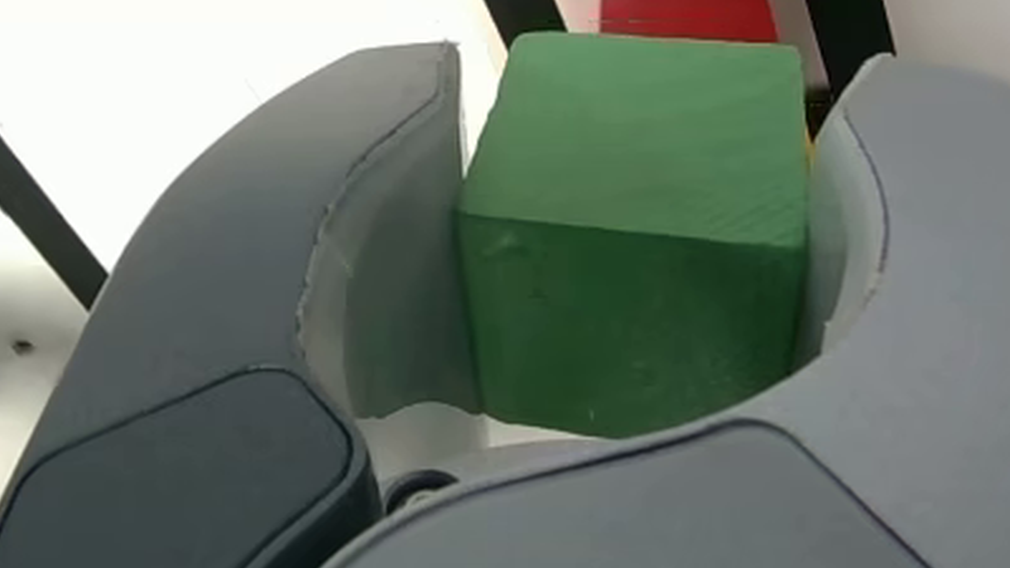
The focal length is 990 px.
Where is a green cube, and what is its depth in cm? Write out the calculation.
Position in the image: (632, 205)
Opposite edges: (457, 229), (803, 243)
Size in the image = √((803 - 457)² + (243 - 229)²) = 346 px
Real size ≈ 3.6 cm
Depth = focal length × real size / size in the image = 990 × 3.6 / 346 = 10.3 cm
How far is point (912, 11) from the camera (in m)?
0.254
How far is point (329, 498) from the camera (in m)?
0.065
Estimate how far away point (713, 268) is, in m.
0.101
